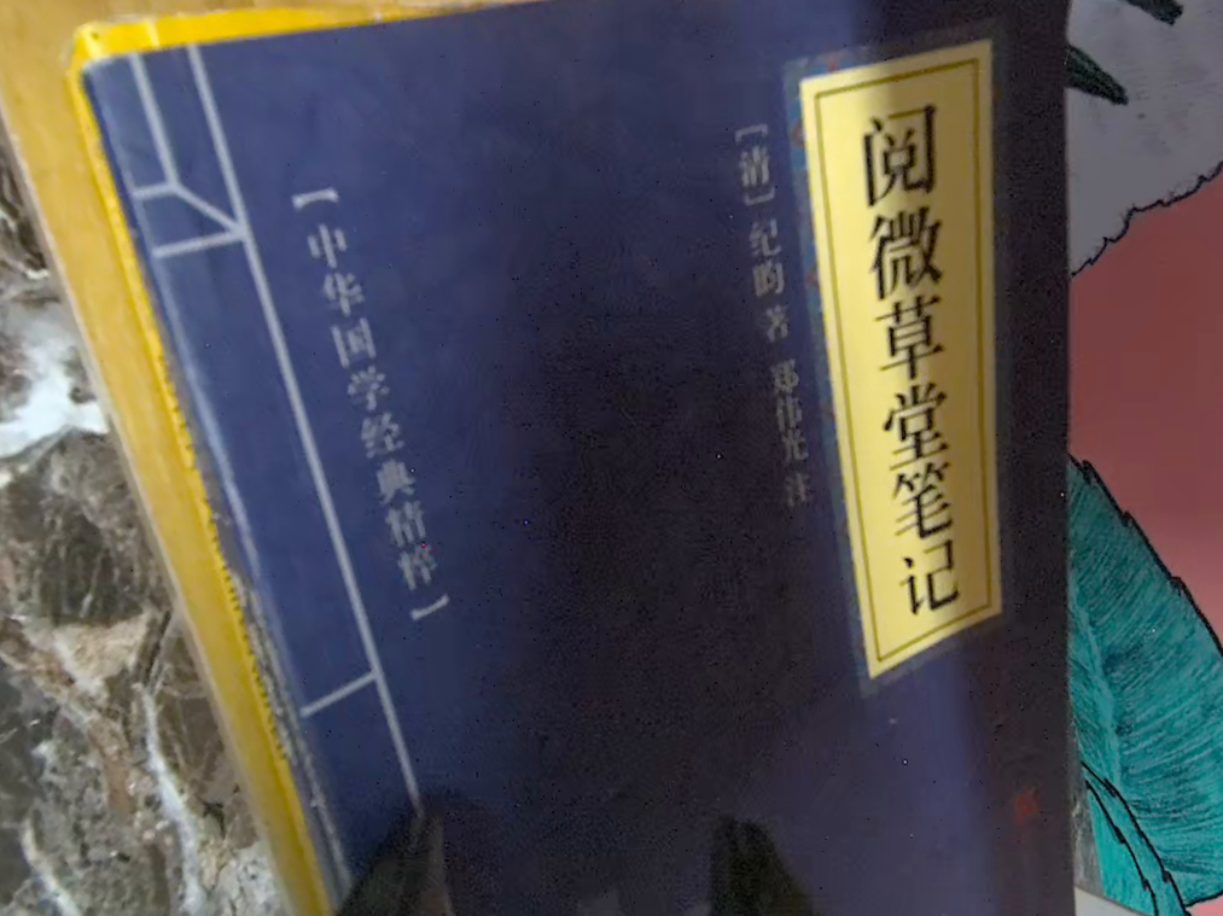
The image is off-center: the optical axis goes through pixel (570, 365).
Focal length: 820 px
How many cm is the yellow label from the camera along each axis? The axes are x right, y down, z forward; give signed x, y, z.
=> 4.7, -3.9, 11.7
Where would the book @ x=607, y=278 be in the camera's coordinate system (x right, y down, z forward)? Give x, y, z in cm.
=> 0.5, -1.6, 10.6
